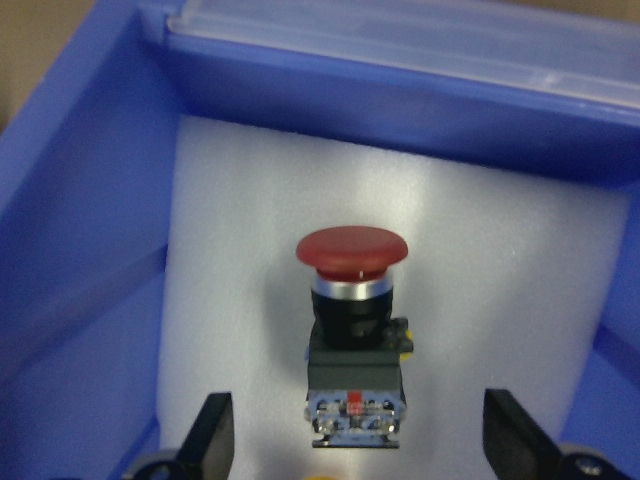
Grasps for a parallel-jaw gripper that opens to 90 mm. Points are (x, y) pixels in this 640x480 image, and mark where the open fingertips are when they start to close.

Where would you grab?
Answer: [[284, 333], [440, 325]]

